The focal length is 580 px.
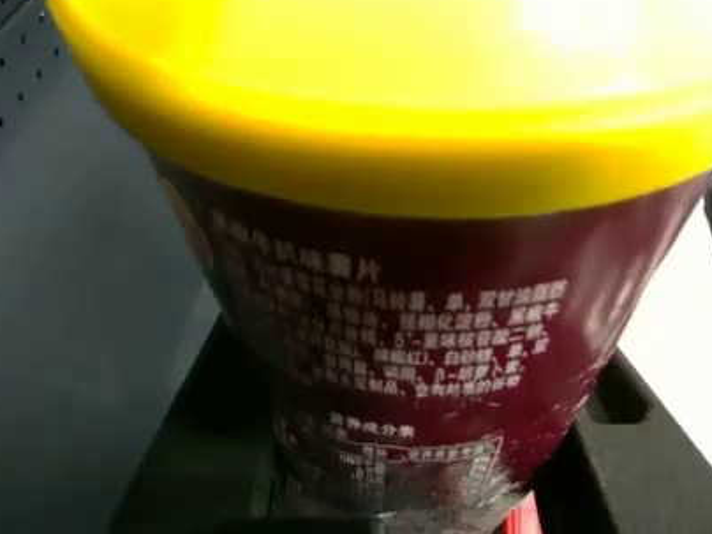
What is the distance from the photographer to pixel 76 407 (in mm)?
246

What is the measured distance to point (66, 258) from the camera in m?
0.299

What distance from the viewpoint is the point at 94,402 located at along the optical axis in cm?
24.7

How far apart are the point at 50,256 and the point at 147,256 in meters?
0.052

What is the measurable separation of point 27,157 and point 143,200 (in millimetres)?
90

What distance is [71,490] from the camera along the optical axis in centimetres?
22.5

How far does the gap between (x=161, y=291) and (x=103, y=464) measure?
0.084 metres

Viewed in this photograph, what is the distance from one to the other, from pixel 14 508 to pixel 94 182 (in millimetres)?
182

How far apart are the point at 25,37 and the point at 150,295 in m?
0.225

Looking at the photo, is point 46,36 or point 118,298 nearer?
point 118,298

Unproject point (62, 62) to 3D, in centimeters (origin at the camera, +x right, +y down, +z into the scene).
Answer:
(-20.7, -14.4, 41.4)

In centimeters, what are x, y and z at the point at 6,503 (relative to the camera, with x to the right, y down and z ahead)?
(-13.4, 9.1, 22.2)

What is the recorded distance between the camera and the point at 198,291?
0.282 meters

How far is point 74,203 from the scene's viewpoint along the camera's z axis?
12.80 inches

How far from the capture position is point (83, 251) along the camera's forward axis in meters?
0.302

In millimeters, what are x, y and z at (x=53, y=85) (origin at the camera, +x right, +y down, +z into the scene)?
(-206, -123, 398)

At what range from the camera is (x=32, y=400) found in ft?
0.816

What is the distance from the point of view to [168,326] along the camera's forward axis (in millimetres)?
270

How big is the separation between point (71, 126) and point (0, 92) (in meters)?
0.045
